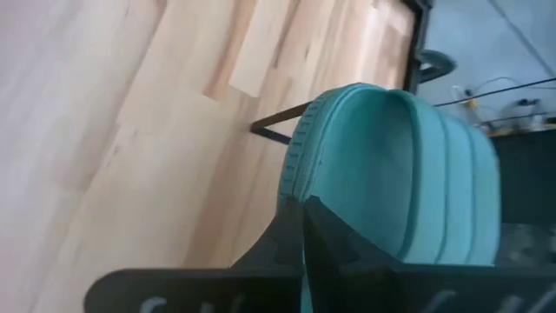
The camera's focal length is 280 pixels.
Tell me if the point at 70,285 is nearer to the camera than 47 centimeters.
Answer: Yes.
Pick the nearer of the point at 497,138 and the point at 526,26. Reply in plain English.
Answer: the point at 497,138
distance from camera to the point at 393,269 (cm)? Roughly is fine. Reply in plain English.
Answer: The camera is 4 centimeters from the point at 393,269.
